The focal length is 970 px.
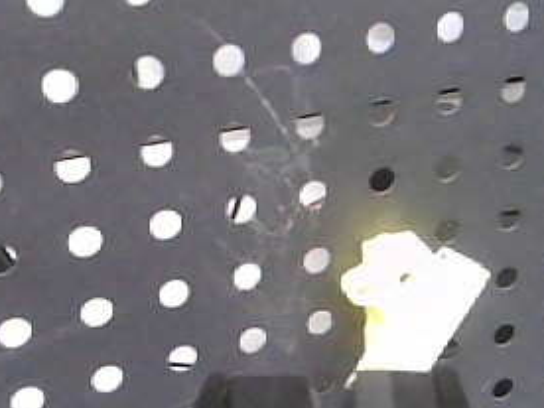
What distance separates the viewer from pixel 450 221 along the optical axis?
0.730ft

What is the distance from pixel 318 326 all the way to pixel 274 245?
0.02 metres

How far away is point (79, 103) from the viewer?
0.596 ft

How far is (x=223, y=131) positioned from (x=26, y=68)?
3.9 centimetres

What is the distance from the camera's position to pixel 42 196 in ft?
0.61

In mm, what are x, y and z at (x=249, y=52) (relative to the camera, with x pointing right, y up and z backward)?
(-4, 30, -189)

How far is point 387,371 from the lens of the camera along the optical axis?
112 mm

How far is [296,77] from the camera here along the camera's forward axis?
194 mm

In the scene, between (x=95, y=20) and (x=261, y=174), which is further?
(x=261, y=174)

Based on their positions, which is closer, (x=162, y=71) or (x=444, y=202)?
(x=162, y=71)

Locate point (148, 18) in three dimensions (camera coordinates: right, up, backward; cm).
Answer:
(-2.3, 3.4, -18.0)

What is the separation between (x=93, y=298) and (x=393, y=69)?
77 mm

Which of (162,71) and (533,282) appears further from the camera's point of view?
(533,282)

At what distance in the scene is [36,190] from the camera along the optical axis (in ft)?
0.61

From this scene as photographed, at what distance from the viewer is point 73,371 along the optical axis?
0.20 metres

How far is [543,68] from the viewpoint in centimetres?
21.0

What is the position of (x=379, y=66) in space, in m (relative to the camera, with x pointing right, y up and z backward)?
(0.022, 0.029, -0.199)

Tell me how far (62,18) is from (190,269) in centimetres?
5.7

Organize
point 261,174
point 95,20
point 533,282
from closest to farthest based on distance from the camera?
point 95,20 < point 261,174 < point 533,282

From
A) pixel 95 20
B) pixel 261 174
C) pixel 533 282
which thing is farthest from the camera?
pixel 533 282

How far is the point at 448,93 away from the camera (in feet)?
0.69

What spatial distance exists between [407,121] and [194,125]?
0.153 ft

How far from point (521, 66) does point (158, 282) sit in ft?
0.30
